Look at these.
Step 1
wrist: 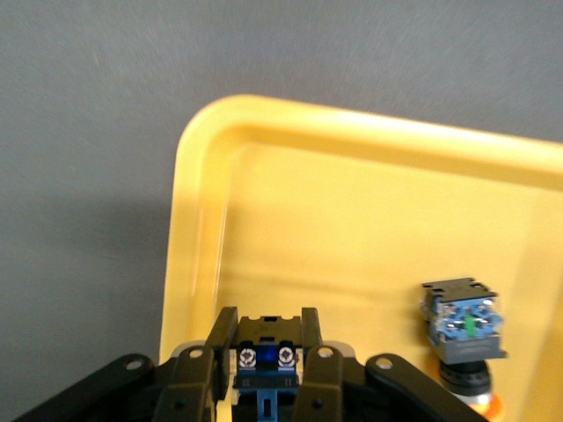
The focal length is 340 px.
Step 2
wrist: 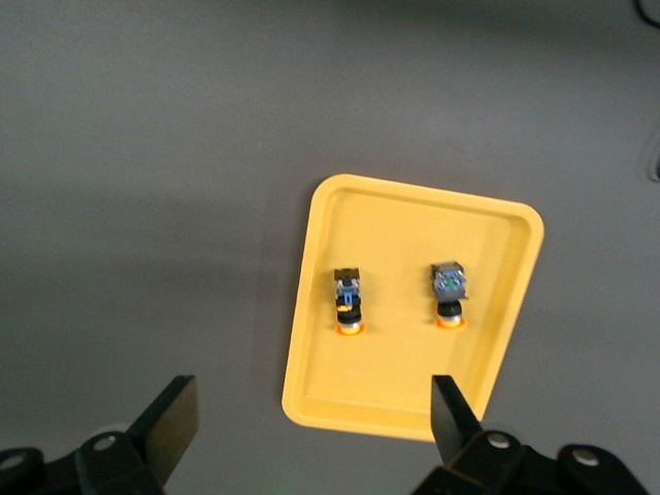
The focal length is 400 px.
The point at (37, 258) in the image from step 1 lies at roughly 227mm from the camera.
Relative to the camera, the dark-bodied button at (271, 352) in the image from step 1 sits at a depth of 133mm.
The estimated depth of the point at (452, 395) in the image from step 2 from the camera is 131mm.
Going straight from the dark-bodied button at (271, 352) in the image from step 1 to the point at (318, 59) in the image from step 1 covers 160mm.
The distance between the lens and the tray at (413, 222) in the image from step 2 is 472mm.
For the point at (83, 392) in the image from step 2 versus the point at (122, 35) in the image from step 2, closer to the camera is the point at (122, 35) in the image from step 2.
